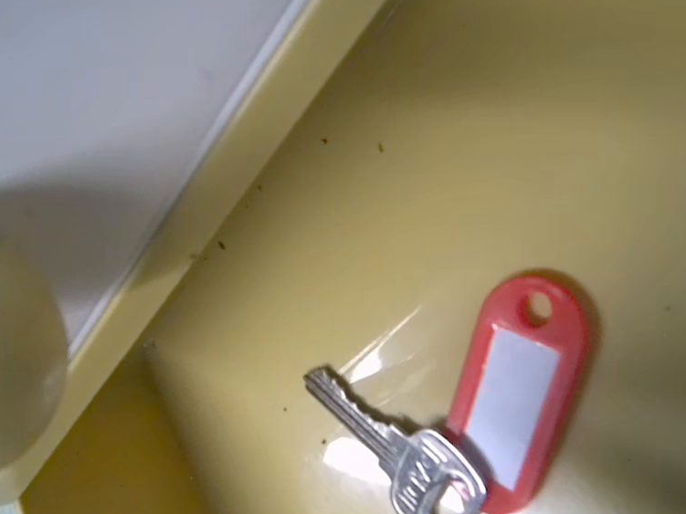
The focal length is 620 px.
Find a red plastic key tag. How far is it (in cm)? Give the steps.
Location: (528, 339)
Endpoints: (487, 485), (548, 278)
Span in the image = √((548 − 487)² + (485 − 278)²) = 216 px
Real span ≈ 4.3 cm
Depth = focal length × real span / span in the image = 620 × 4.3 / 216 = 12.3 cm
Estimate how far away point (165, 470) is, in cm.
19.0
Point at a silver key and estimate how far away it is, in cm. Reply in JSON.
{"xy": [425, 464], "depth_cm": 14.1}
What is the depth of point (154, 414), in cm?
19.9
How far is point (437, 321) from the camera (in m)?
0.14
